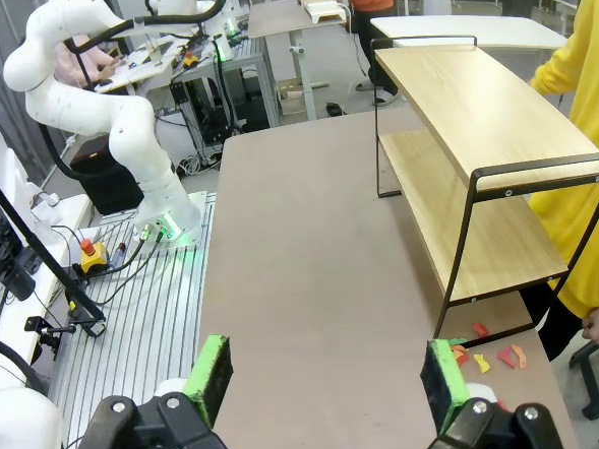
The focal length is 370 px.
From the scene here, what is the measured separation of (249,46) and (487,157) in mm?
2188

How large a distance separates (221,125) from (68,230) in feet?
5.276

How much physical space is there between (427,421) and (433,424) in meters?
0.010

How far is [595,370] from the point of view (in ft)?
3.041

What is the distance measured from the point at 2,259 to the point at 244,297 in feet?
2.488

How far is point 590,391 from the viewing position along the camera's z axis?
33.84 inches

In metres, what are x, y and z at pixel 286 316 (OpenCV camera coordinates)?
(-0.024, 0.168, 0.663)

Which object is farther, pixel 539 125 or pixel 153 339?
pixel 153 339

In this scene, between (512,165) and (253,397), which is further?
(253,397)

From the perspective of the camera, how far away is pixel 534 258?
0.399m

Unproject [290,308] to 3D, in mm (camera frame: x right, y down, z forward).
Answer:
(-17, 155, 674)

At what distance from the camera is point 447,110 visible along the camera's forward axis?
389mm

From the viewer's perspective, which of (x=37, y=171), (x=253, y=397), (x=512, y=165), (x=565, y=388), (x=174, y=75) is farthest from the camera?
(x=37, y=171)

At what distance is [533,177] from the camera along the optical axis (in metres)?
0.275

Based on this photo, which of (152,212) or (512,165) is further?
(152,212)

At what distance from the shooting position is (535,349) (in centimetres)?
46.2

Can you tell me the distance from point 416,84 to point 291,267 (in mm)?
434

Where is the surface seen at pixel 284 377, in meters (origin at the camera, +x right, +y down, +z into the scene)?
(-0.025, 0.251, 0.576)

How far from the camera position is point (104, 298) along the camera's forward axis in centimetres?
91.7

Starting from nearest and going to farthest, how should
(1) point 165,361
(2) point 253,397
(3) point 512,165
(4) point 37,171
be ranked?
(3) point 512,165
(2) point 253,397
(1) point 165,361
(4) point 37,171

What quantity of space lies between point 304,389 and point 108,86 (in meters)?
2.504

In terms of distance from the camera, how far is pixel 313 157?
99.2 cm

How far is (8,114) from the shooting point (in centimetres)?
240.1
